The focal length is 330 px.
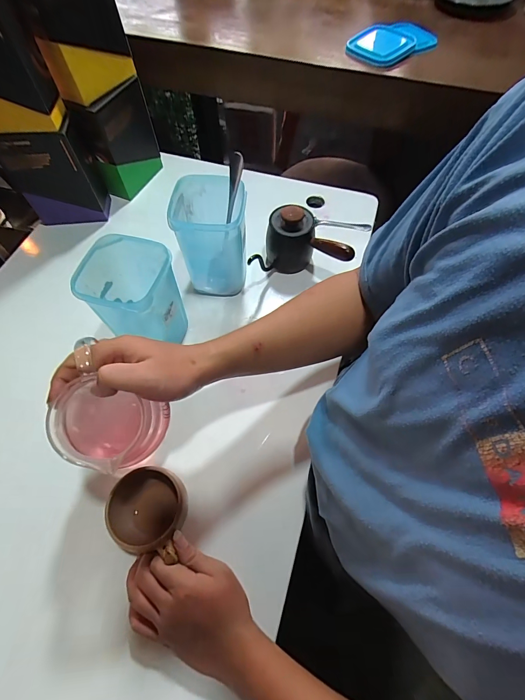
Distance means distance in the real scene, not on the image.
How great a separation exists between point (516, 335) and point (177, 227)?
37.3 cm

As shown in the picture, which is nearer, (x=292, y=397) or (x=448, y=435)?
(x=448, y=435)

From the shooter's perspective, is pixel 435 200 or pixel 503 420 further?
pixel 435 200

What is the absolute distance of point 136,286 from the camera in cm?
47.2

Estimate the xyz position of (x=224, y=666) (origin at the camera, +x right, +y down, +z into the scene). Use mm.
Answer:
(-35, 289, 306)

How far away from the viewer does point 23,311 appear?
0.555m

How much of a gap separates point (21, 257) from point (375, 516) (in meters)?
0.634

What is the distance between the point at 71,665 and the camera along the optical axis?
1.111 feet

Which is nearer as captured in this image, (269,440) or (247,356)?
(247,356)

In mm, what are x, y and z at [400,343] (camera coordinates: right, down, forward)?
(97, -4, 235)

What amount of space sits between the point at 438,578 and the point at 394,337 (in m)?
0.147

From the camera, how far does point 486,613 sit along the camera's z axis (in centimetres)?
15.7

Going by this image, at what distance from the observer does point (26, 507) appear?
1.403ft

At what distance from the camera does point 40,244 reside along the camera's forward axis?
0.579 metres

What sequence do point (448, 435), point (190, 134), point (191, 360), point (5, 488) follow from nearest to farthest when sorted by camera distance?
point (448, 435), point (191, 360), point (5, 488), point (190, 134)

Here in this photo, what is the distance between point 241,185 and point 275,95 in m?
0.304

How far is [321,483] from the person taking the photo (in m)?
0.333

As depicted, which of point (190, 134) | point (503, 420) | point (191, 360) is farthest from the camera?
point (190, 134)

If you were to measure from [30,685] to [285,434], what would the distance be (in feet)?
1.184

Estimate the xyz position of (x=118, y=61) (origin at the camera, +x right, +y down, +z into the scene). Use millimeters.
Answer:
(-217, -434, 502)

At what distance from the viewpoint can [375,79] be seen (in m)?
0.552

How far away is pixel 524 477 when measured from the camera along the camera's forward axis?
150 millimetres

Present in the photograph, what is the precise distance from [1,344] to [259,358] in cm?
46.2
